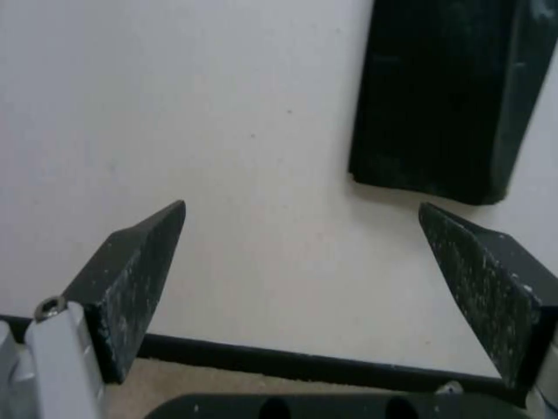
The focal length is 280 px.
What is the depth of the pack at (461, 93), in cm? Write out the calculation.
Physical size ≈ 26.8 cm
Endpoints: (361, 77), (534, 105)
Apparent size = √((534 − 361)² + (105 − 77)²) = 175 px
Depth = focal length × physical size / apparent size = 280 × 26.8 / 175 = 42.9 cm
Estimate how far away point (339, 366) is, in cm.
66.3
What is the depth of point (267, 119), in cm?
48.7
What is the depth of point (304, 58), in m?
0.452
